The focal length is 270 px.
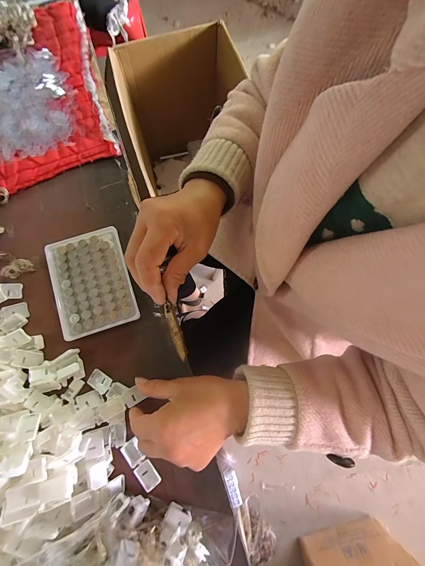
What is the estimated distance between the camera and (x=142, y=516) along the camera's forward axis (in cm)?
28.5

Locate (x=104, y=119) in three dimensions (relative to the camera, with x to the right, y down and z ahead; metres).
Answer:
(-0.163, -0.247, 0.404)

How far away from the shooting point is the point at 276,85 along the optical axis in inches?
8.51

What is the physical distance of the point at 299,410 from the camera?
25.7 cm

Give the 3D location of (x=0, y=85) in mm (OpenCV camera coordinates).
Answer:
(-314, -293, 399)

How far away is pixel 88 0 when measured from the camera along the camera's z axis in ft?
2.377

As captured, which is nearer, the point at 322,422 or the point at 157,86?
the point at 322,422

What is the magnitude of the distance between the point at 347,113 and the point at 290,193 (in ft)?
0.202

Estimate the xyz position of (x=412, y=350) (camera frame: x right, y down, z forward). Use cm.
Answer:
(14.2, 4.8, 19.0)

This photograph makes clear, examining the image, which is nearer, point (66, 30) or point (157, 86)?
point (66, 30)

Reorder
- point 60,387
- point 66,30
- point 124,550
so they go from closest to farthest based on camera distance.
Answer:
point 124,550 → point 60,387 → point 66,30

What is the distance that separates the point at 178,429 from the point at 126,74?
3.016ft

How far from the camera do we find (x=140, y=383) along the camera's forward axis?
1.000ft

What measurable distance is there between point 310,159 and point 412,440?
0.917 feet

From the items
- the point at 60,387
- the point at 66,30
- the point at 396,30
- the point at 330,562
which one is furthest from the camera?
the point at 330,562

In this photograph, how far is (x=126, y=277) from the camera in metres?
0.352

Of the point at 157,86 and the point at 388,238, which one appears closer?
the point at 388,238

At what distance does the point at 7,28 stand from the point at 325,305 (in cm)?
60.7

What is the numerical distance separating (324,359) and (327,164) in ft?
0.799

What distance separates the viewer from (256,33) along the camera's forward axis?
53.84 inches

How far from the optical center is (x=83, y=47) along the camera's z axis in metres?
0.421

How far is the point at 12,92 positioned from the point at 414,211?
0.542 meters

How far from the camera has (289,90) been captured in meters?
0.210
